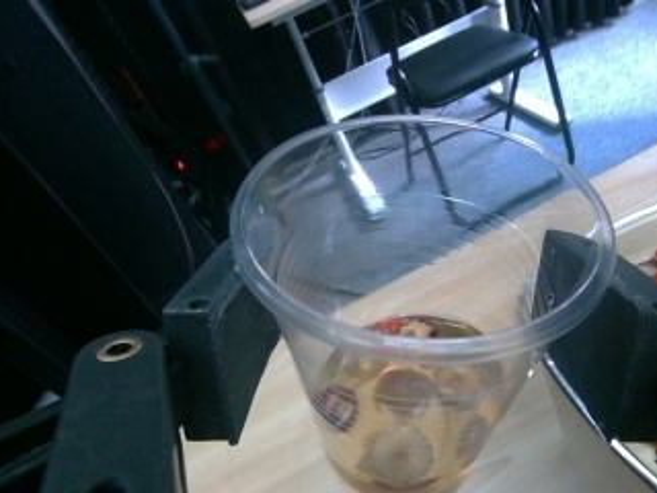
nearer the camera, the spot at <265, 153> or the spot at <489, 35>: The spot at <489, 35>.
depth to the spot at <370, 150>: 0.12 m.
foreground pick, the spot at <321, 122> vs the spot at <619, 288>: The spot at <619, 288>.
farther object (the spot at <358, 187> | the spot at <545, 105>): The spot at <545, 105>.
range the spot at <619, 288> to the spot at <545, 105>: 1.81 m.
